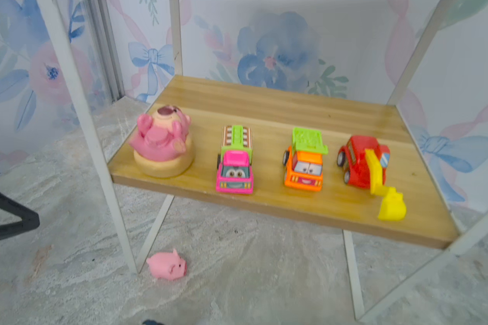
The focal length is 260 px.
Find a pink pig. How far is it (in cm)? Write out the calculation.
Pixel: (168, 265)
Opposite edges: (150, 270), (185, 260)
Apparent size = sqrt((185 - 150)^2 + (270 - 260)^2) = 36 px
Real size: about 4.4 cm
Depth = focal length * real size / apparent size = 260 * 4.4 / 36 = 31.8 cm
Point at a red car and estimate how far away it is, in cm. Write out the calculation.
Pixel: (350, 157)
Opposite edges: (358, 186), (367, 136)
Apparent size = sqrt((367 - 358)^2 + (186 - 136)^2) = 51 px
Real size: about 4.3 cm
Depth = focal length * real size / apparent size = 260 * 4.3 / 51 = 21.9 cm
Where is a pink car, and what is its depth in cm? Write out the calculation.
Pixel: (234, 180)
Opposite edges: (234, 192), (236, 150)
Apparent size = sqrt((236 - 234)^2 + (192 - 150)^2) = 42 px
Real size: about 3.1 cm
Depth = focal length * real size / apparent size = 260 * 3.1 / 42 = 19.2 cm
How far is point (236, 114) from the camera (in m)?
0.30
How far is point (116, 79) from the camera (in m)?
0.66
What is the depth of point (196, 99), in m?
0.32
